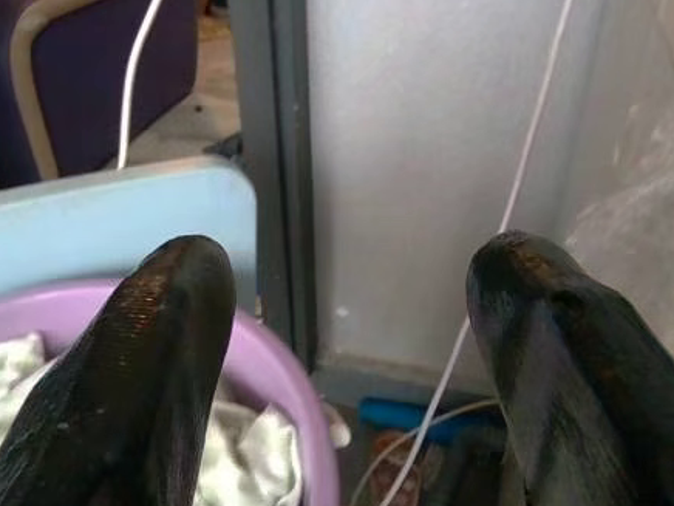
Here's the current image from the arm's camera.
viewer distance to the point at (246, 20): 716 millimetres
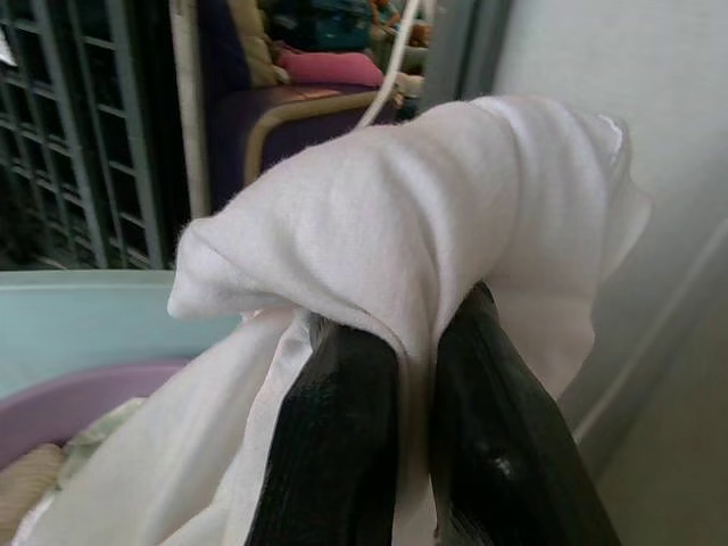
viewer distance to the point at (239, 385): 123 millimetres
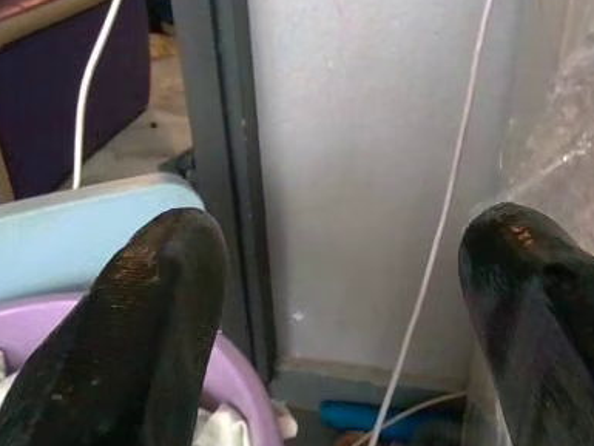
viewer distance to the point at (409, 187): 862 millimetres
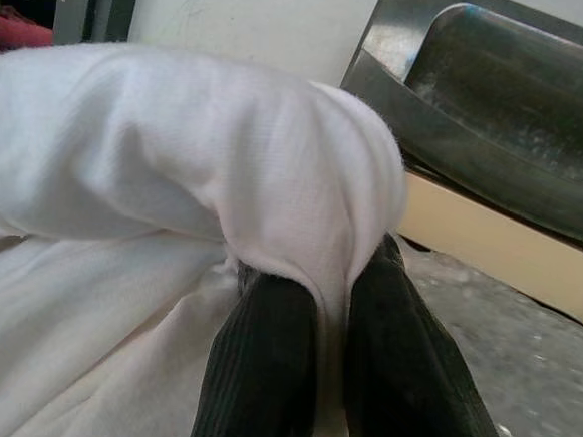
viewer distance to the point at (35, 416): 85 millimetres
